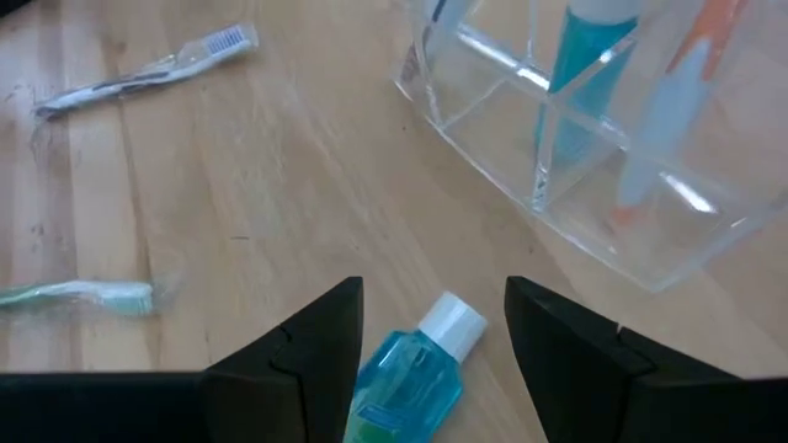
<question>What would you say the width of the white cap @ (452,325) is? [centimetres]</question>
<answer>2.1 centimetres</answer>
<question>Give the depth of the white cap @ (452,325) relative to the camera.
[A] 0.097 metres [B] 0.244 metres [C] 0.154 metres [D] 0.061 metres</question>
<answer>C</answer>
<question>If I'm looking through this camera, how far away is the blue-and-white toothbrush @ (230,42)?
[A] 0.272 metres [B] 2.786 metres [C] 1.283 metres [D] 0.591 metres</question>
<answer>A</answer>
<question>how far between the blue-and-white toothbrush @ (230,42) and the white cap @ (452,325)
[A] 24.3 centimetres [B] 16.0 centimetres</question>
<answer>A</answer>
